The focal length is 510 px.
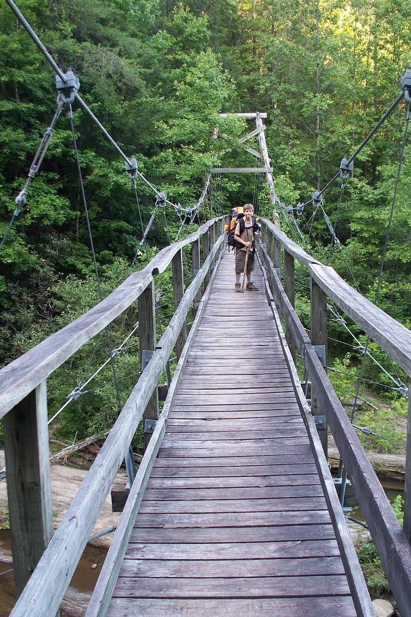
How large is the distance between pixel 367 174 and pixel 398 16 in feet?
16.7

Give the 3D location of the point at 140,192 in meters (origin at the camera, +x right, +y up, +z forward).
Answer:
(-1.57, 2.81, 12.35)

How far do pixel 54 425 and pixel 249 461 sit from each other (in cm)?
664

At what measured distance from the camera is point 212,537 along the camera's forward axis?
2056mm

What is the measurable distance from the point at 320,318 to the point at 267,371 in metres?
1.41

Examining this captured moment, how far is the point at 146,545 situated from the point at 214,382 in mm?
1897

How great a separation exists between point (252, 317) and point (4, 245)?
256 inches

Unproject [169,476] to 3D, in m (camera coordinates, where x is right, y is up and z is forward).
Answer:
(-0.18, -0.84, 2.55)

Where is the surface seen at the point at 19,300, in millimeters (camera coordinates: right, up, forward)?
(-3879, 166, 10693)

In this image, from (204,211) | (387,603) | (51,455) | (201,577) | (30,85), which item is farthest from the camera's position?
(204,211)

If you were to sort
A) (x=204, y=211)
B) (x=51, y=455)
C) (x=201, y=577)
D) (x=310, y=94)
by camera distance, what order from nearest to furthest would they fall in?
(x=201, y=577) < (x=51, y=455) < (x=204, y=211) < (x=310, y=94)

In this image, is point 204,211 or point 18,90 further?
point 204,211

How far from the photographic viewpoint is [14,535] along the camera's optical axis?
1.07 meters

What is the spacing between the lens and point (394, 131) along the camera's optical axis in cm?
1609

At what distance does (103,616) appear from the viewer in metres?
1.62

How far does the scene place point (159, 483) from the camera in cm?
248

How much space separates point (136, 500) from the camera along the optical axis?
85.7 inches

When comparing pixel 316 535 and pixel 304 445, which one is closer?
pixel 316 535

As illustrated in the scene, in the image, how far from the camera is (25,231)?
12.0m

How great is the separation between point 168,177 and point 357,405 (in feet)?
25.8

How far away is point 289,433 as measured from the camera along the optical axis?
116 inches

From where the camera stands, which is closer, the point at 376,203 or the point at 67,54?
the point at 67,54

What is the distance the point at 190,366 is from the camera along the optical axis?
4231 millimetres
